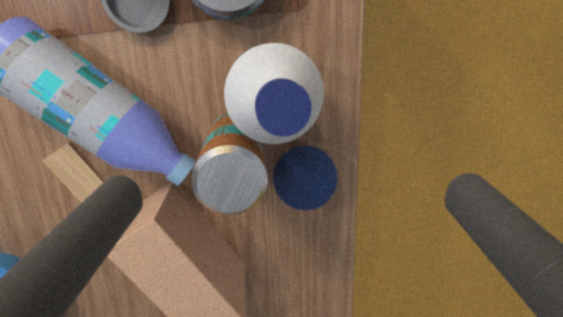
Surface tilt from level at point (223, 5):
1 deg
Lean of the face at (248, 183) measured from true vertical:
90 deg
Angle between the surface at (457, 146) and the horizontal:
0 deg
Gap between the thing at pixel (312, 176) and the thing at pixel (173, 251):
0.088m
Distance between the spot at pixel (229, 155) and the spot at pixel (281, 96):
0.070m
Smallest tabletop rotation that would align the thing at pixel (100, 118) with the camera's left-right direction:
40 deg
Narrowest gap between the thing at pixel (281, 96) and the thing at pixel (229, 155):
0.007m
